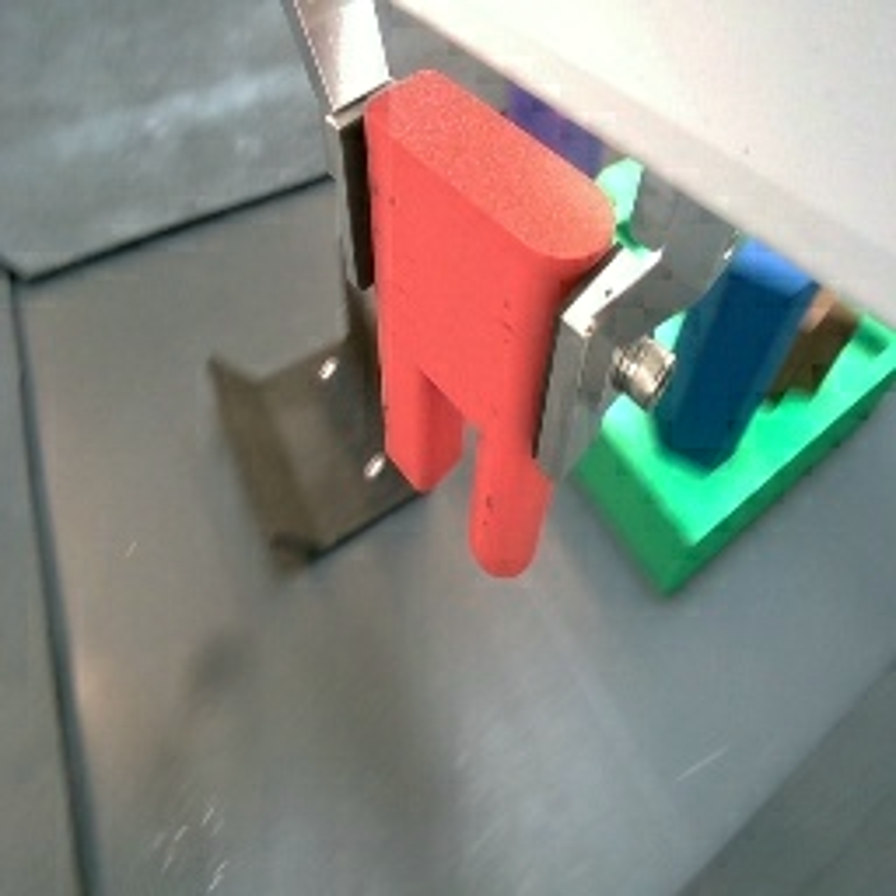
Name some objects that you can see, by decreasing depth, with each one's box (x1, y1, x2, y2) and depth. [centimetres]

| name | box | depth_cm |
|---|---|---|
| blue plastic block | [508, 84, 602, 175] | 32.2 |
| green plastic tray | [574, 315, 896, 595] | 29.4 |
| blue plastic block | [654, 242, 819, 469] | 25.7 |

